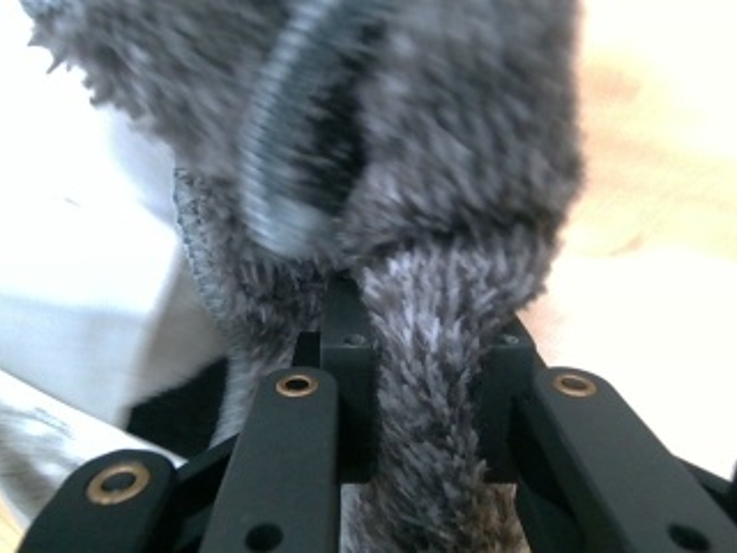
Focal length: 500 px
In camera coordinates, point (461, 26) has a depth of 7.2 cm.
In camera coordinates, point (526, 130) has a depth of 7.6 cm.
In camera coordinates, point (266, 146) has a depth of 8.9 cm.
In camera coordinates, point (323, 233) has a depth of 9.7 cm.
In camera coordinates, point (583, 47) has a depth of 20.2 cm.
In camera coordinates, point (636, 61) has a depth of 19.3 cm.
